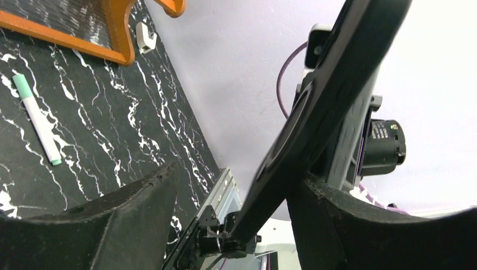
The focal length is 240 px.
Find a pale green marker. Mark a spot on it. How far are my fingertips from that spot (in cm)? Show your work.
Where the fingertips would meet: at (230, 166), depth: about 14.9 cm
Pale green marker: at (39, 119), depth: about 31.2 cm
Ahead = object depth - fingertip depth = 31.2 - 14.9 = 16.3 cm
Right of the fingertips: about -25.1 cm
Down from the fingertips: about -4.1 cm
Total distance = sqrt(ahead^2 + right^2 + down^2) = sqrt(16.3^2 + (-25.1)^2 + (-4.1)^2) = 30.2 cm
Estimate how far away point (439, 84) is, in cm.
56.0
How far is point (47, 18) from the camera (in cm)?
36.6
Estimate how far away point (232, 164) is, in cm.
79.1
